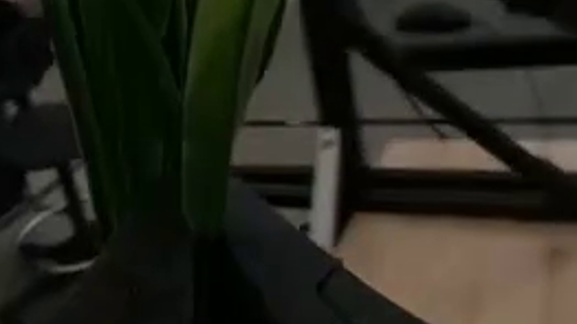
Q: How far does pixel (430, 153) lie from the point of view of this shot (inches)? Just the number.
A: 37.4
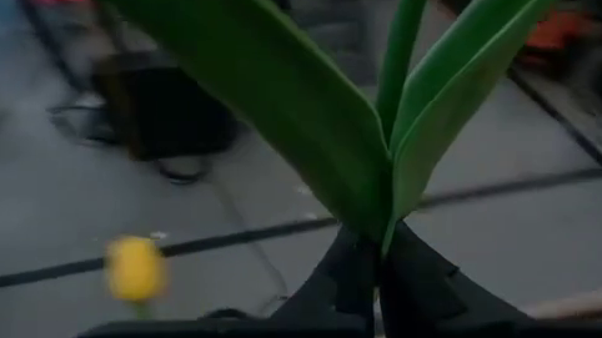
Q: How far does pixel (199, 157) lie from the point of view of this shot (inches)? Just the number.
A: 92.3
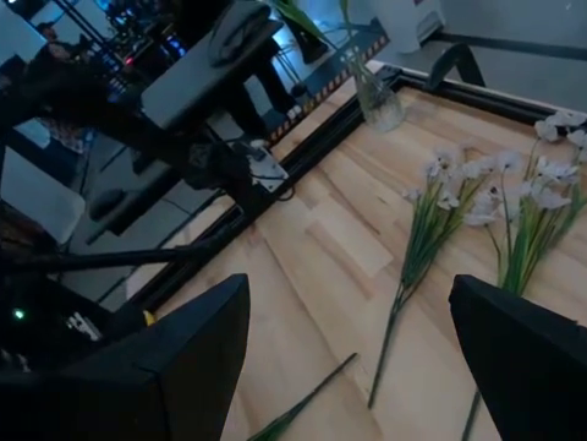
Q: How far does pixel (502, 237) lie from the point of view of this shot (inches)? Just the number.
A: 16.9
